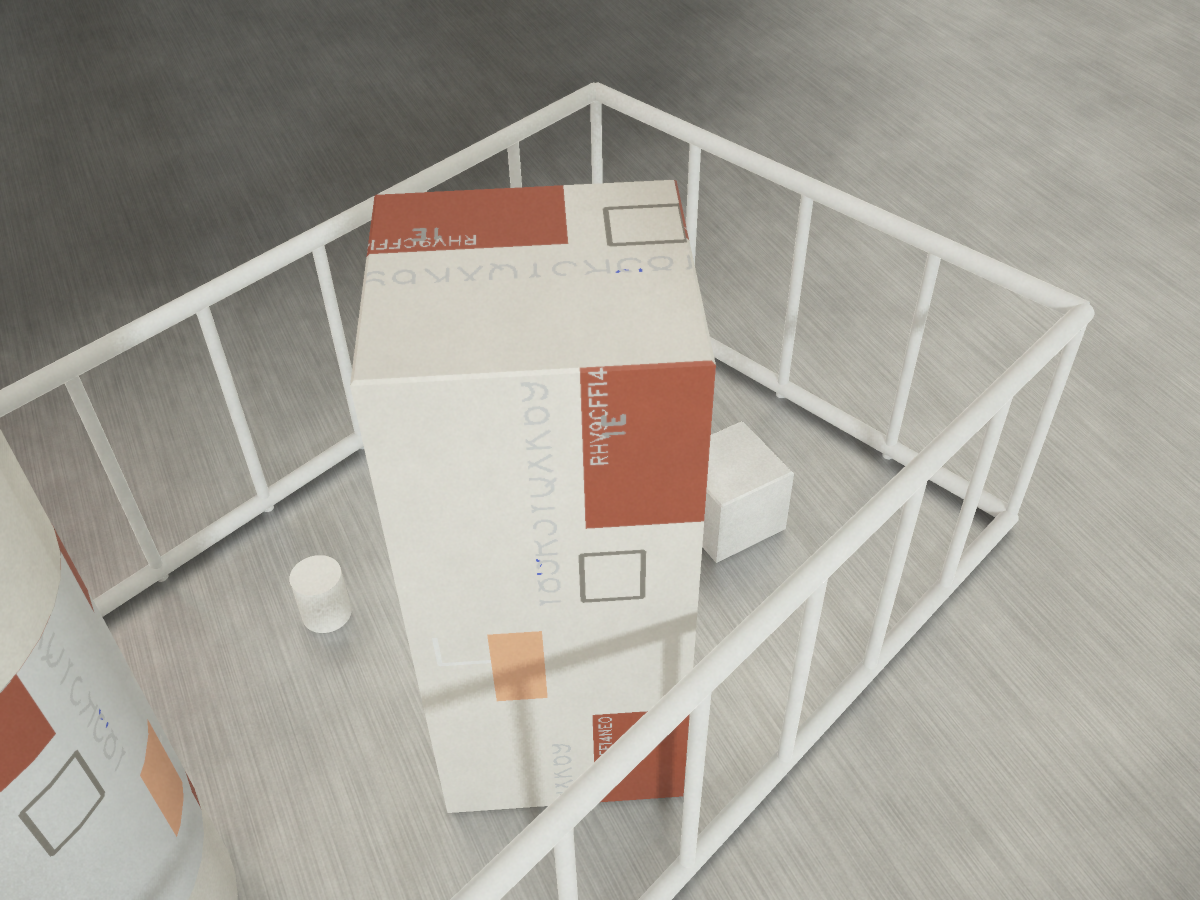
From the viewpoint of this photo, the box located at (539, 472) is 26 centimeters away.
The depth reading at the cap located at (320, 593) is 40 centimeters.
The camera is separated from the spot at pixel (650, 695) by 33 centimeters.
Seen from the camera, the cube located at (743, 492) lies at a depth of 42 centimeters.
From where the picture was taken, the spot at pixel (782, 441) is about 48 centimeters away.
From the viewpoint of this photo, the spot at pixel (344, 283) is 57 centimeters away.
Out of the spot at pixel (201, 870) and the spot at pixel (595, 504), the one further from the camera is the spot at pixel (201, 870).
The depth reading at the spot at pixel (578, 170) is 64 centimeters.
